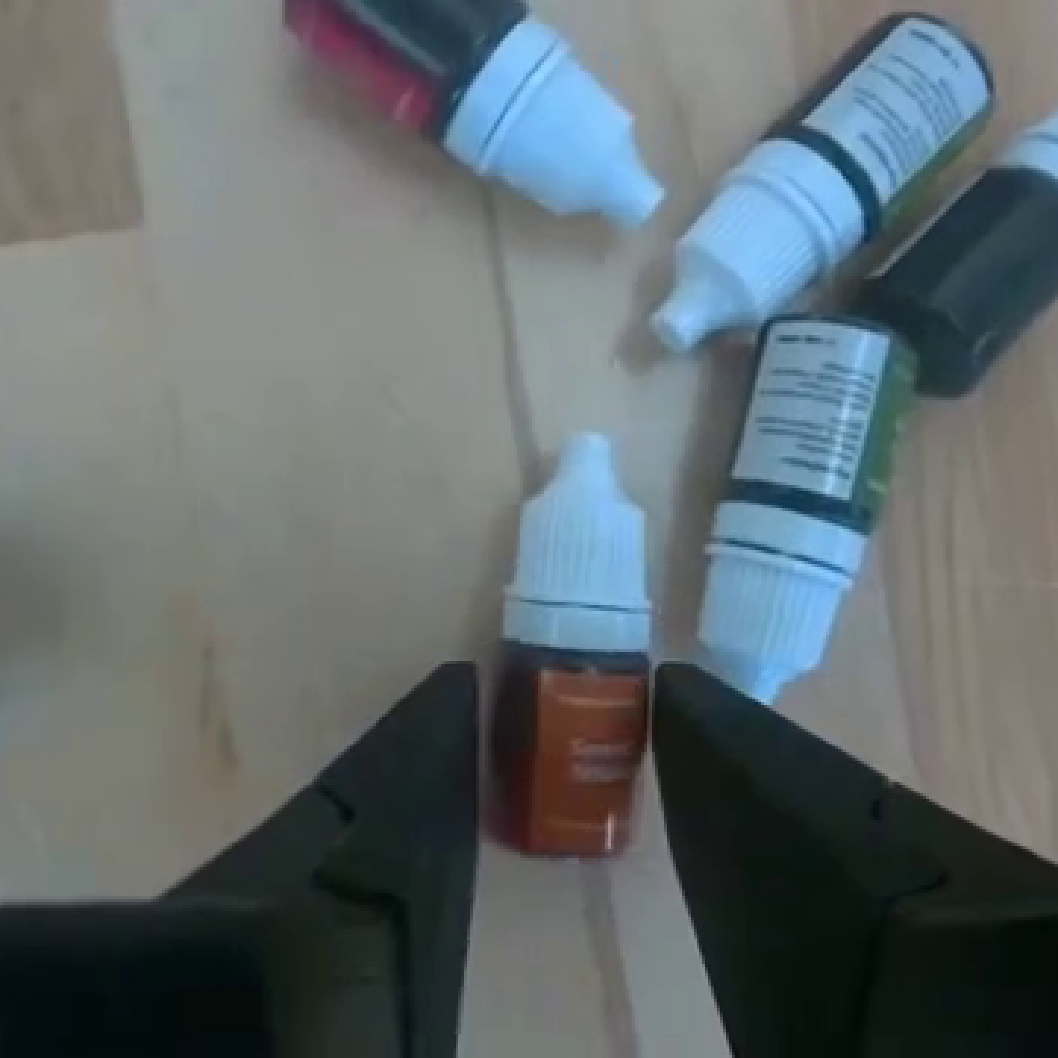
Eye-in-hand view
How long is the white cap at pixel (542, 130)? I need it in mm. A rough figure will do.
26 mm
